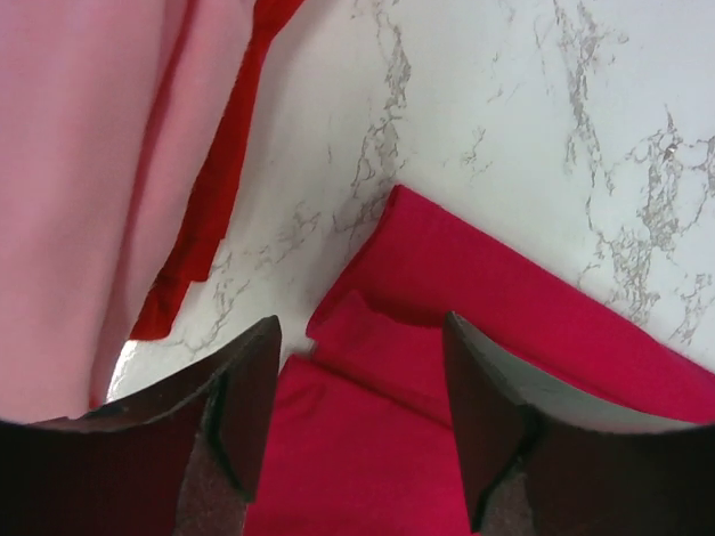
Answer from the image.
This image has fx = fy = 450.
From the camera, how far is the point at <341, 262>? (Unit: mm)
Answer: roughly 203 mm
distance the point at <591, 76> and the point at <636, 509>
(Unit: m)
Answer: roughly 0.225 m
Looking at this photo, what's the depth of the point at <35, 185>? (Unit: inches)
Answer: roughly 3.7 in
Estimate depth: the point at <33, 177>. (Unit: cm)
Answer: roughly 9.5 cm
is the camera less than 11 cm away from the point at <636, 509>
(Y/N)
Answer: Y
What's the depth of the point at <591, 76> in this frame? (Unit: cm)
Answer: roughly 21.9 cm
